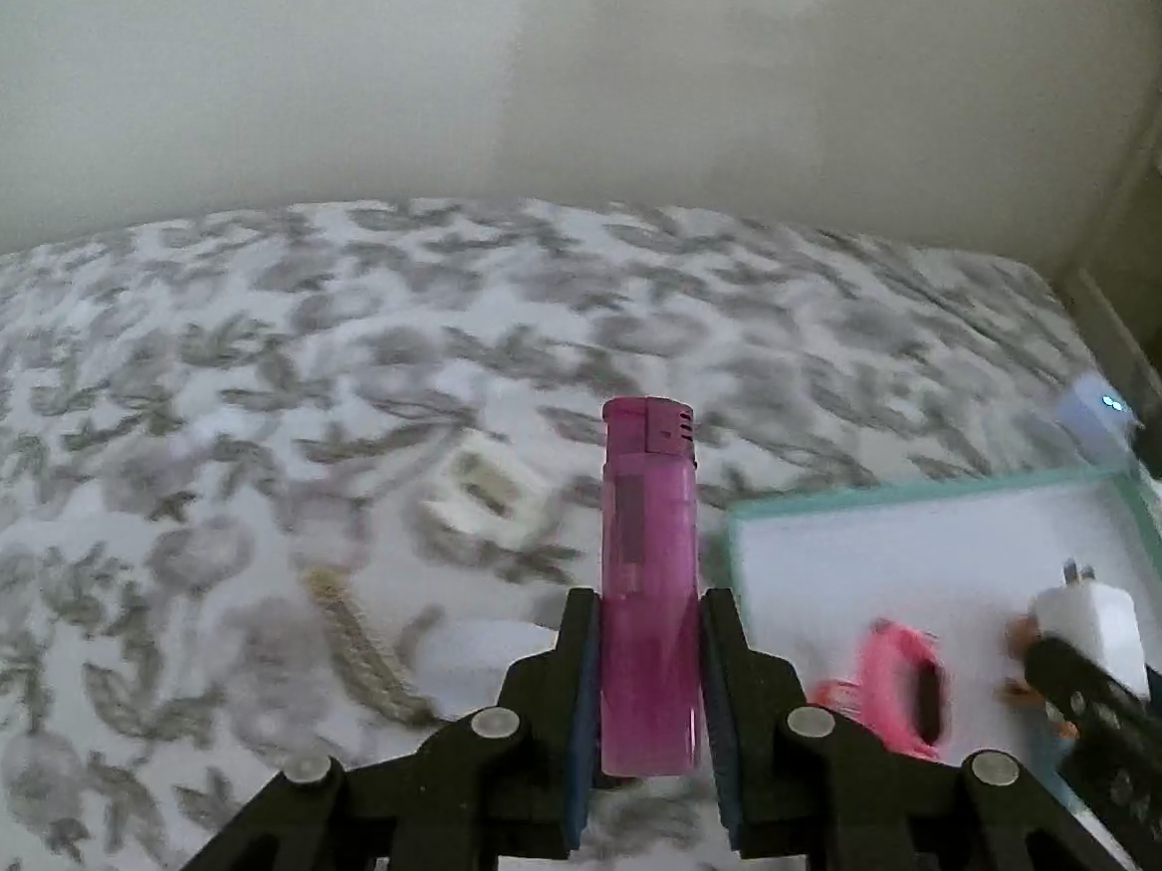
> Jaw opening for the purple lighter located at <647, 479>? Answer in centimetres. A rough figure will do. Number only.
2
